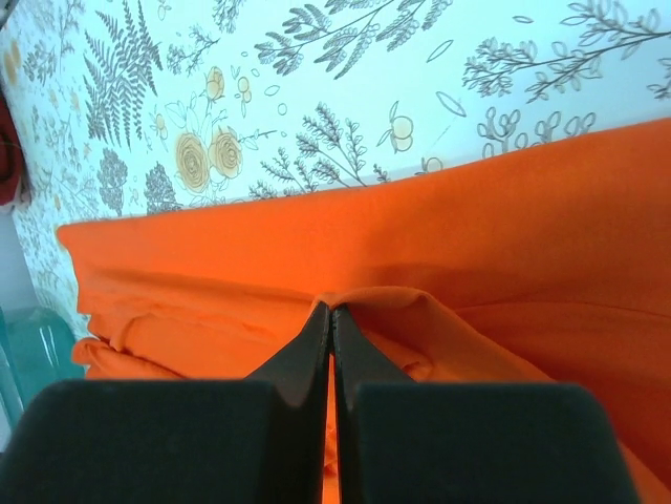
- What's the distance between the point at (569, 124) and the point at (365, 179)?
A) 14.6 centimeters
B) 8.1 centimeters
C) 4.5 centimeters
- B
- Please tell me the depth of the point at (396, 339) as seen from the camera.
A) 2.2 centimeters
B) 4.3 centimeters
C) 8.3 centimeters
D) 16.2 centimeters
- D
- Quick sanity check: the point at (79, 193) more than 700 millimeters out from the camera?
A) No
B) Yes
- A
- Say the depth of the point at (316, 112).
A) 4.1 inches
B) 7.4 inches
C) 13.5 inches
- B
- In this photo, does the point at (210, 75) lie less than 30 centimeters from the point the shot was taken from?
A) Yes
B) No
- A
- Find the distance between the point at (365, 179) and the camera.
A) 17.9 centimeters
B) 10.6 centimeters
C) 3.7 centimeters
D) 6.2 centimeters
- A
